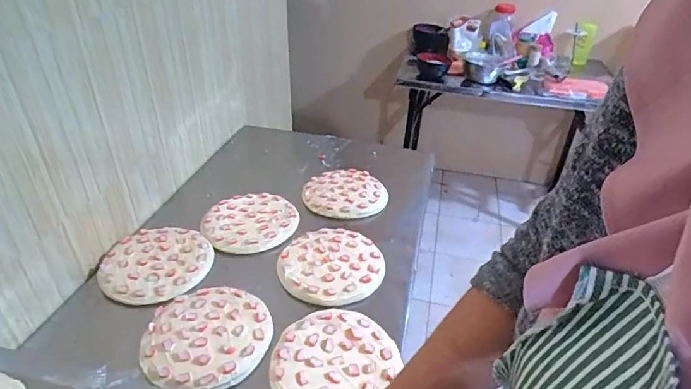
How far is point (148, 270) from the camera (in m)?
0.822
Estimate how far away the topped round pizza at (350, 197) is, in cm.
105.6
